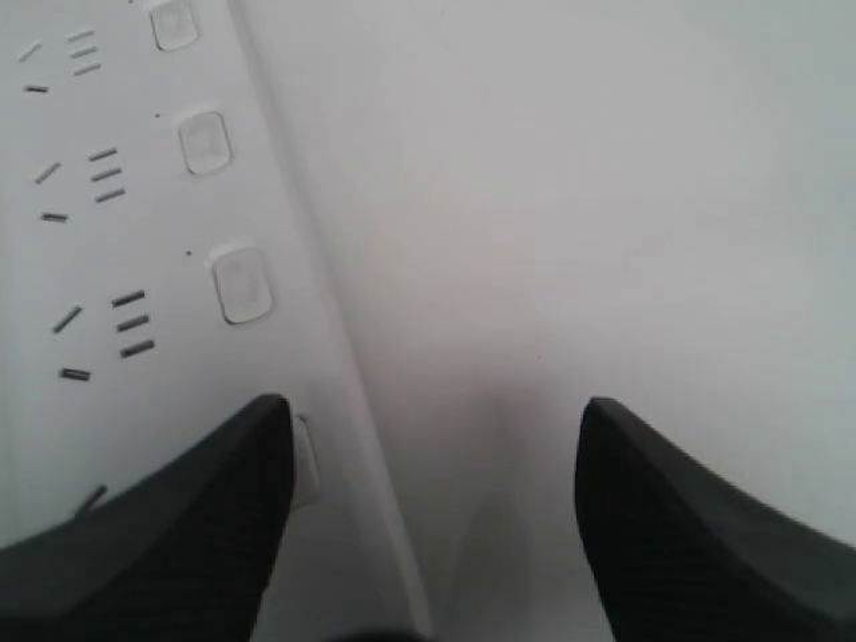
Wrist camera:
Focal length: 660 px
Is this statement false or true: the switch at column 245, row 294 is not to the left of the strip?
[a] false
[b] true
b
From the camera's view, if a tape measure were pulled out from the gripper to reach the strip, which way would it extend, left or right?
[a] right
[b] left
b
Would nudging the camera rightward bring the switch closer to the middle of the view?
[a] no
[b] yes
a
